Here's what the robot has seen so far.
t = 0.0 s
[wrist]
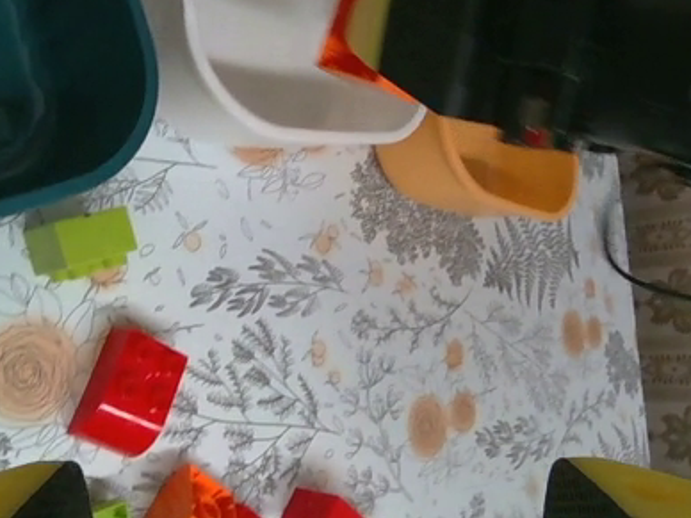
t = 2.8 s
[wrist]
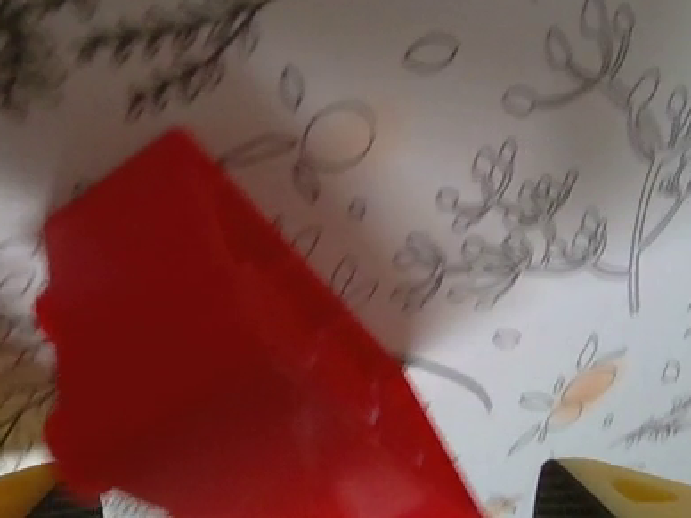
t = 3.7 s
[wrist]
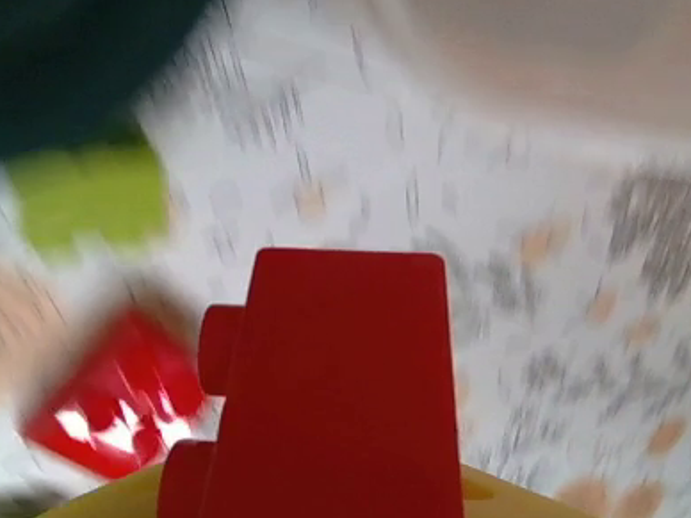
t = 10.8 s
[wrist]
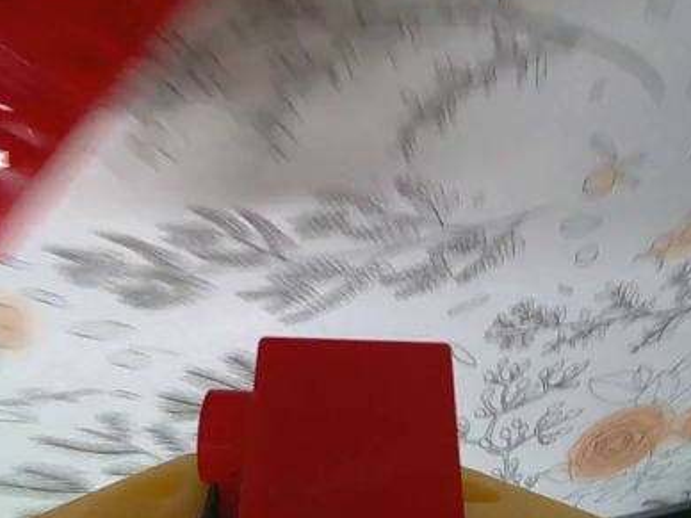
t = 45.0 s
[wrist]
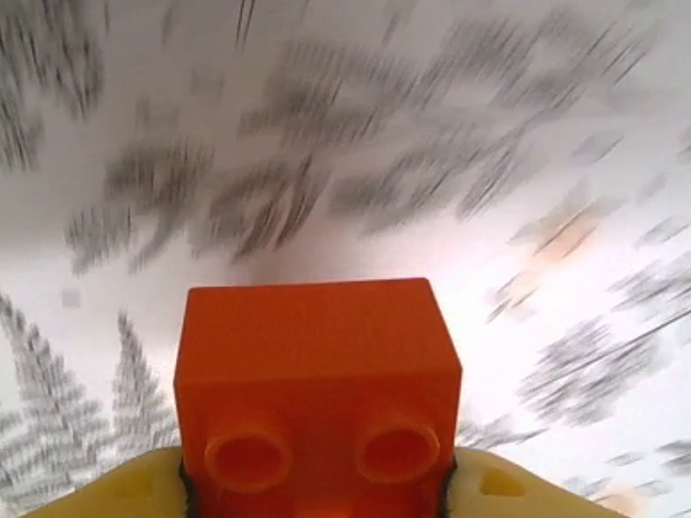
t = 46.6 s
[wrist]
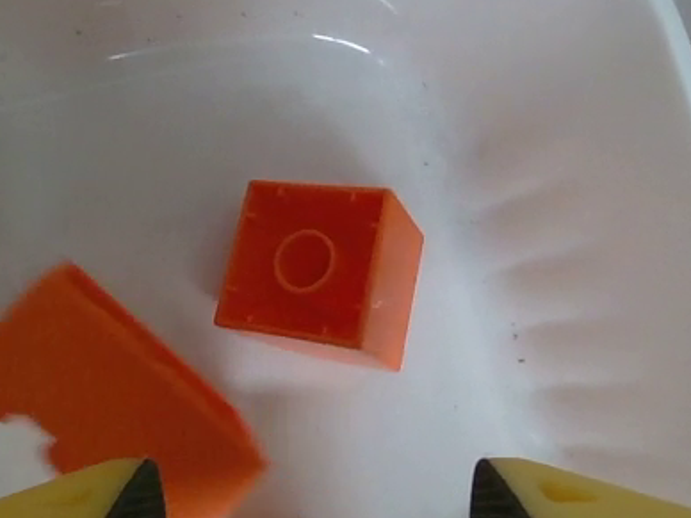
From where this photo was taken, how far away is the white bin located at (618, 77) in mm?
149
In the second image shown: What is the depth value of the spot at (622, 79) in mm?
91
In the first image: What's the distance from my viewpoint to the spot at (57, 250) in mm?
257
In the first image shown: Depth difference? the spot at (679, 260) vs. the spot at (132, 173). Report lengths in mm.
431
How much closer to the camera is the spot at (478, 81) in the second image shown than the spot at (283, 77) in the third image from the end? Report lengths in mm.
45
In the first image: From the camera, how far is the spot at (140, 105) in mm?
247
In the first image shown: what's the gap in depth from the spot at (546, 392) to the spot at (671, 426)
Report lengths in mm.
181
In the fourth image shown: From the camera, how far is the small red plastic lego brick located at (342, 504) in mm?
64
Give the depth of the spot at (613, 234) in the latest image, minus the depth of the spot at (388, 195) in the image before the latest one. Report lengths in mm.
32
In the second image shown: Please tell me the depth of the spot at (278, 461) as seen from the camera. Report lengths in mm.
65
